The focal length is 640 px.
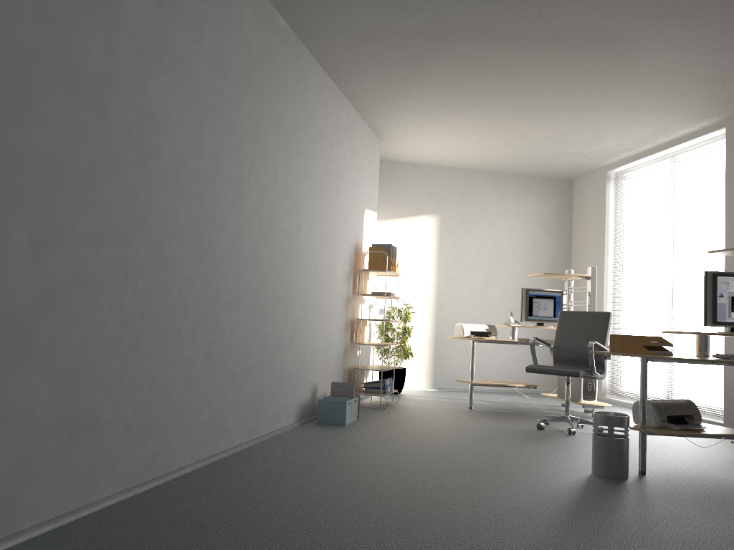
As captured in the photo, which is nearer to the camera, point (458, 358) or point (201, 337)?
point (201, 337)

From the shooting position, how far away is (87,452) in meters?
2.66

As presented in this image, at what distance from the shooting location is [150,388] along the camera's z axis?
3086 mm

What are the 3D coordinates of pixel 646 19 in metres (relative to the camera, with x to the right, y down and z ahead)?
(1.90, -1.74, 4.32)

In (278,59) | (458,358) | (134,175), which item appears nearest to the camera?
(134,175)

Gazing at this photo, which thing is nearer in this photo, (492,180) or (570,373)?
(570,373)

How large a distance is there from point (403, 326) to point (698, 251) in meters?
3.54

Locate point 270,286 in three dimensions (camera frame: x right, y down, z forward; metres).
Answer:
(-0.68, 0.08, 4.48)

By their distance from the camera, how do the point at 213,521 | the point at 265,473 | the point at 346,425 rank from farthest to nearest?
1. the point at 346,425
2. the point at 265,473
3. the point at 213,521

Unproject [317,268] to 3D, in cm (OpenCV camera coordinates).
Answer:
(-42, -6, 546)

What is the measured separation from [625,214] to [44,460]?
734 cm

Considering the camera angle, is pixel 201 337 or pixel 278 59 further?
pixel 278 59

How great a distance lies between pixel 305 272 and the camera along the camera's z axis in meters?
5.17

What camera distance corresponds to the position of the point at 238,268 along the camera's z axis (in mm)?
3978

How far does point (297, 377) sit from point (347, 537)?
102 inches

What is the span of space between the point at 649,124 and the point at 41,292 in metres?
5.98

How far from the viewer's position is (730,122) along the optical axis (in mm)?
6174

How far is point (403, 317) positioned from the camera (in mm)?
7615

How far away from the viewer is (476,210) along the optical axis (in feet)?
28.3

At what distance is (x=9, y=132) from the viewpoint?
2217 millimetres

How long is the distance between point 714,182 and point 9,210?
21.5 ft

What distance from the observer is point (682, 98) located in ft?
18.7

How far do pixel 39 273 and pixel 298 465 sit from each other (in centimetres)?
191
